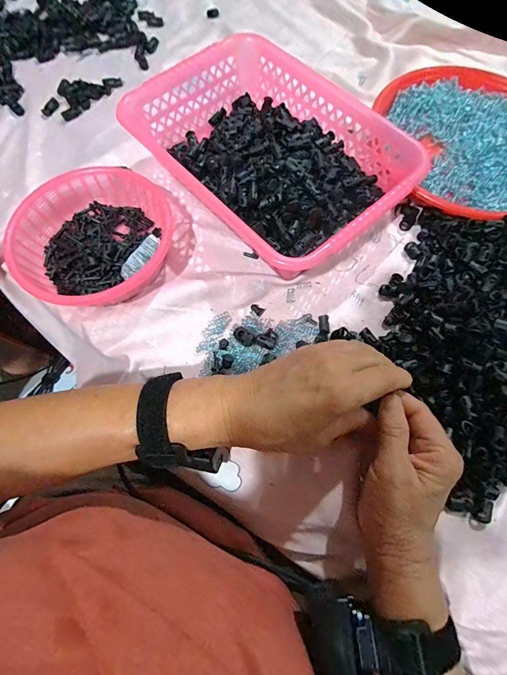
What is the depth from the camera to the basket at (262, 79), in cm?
39.9
